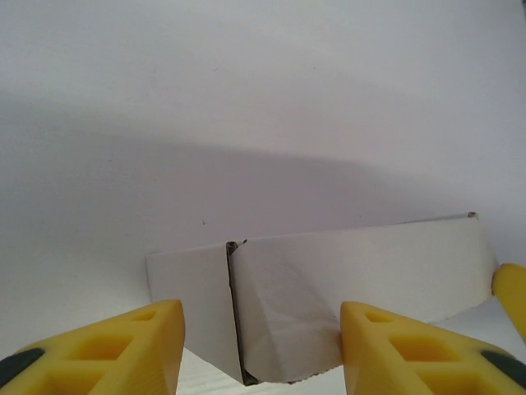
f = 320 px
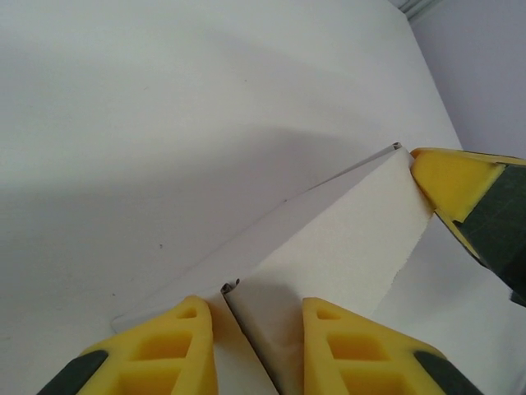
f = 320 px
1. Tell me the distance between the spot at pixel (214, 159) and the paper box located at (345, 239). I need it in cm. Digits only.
12.0
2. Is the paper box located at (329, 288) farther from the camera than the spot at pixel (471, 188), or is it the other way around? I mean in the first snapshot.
spot at pixel (471, 188)
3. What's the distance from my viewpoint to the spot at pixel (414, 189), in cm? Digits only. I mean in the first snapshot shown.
31.7
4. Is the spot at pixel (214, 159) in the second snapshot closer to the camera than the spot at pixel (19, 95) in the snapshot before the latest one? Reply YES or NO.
NO.
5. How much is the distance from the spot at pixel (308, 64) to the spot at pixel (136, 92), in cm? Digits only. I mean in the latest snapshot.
20.3
